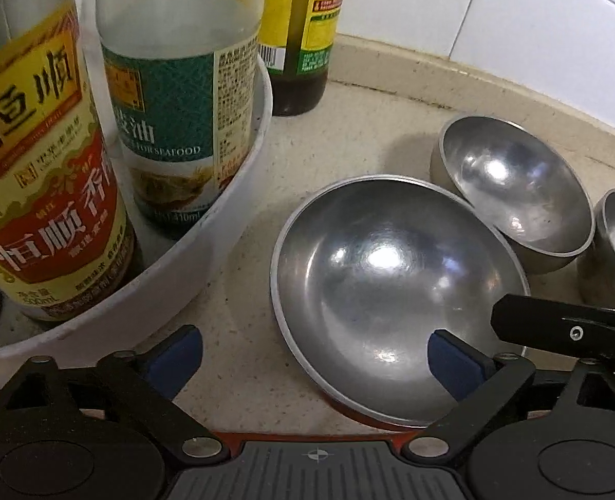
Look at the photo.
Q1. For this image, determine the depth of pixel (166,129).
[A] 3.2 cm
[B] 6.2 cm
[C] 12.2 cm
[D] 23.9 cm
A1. [C] 12.2 cm

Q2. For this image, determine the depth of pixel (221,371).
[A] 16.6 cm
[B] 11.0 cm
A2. [A] 16.6 cm

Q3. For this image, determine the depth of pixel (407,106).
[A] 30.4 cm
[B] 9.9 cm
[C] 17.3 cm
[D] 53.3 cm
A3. [A] 30.4 cm

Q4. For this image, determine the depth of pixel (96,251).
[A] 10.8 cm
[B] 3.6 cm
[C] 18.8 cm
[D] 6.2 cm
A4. [A] 10.8 cm

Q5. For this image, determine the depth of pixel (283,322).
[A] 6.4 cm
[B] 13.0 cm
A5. [B] 13.0 cm

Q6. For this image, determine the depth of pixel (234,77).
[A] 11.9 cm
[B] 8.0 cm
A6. [A] 11.9 cm

